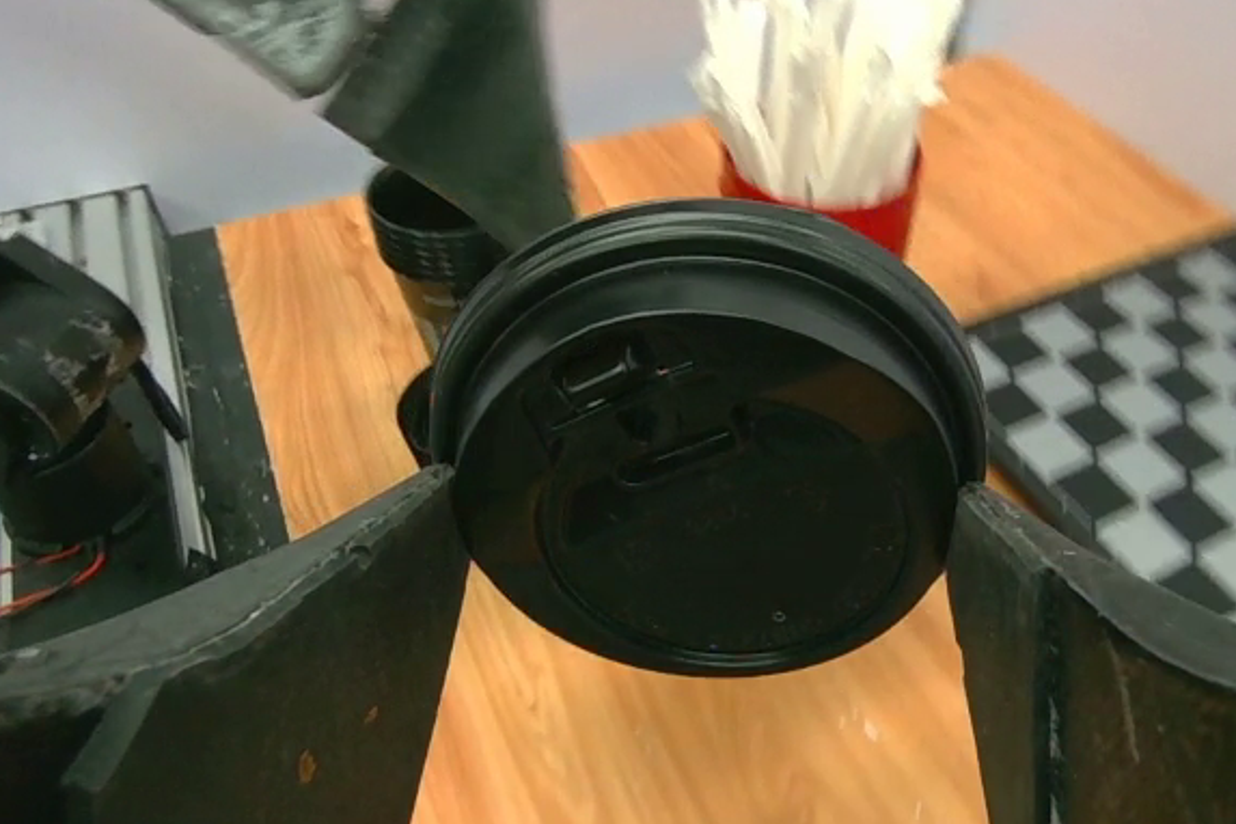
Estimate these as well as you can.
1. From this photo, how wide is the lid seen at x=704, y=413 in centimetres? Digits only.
8.1
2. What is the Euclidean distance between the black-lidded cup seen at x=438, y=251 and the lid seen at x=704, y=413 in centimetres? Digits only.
37.1
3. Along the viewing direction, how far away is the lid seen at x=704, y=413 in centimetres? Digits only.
12.6
